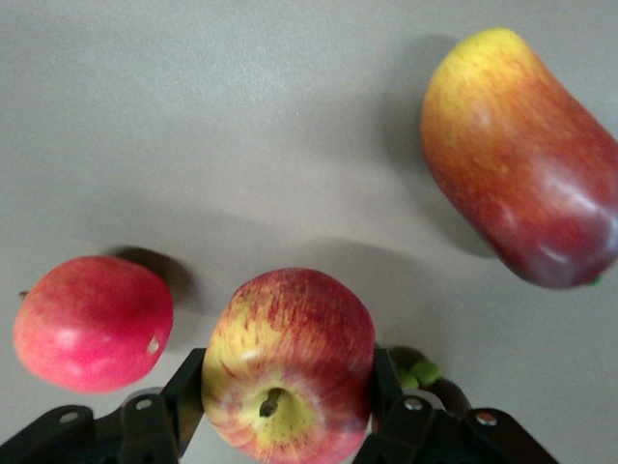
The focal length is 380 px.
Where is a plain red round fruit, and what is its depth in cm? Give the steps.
Pixel: (93, 328)
Opposite edges: (24, 299), (163, 348)
Span in the image = sqrt((163 - 24)^2 + (348 - 299)^2) = 147 px
Physical span ≈ 7.5 cm
Depth = focal length * physical span / span in the image = 380 * 7.5 / 147 = 19.4 cm
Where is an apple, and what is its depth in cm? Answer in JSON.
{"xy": [288, 366], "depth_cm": 12.0}
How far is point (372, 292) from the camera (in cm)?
22.5
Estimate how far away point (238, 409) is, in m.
0.127
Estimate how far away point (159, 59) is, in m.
0.196
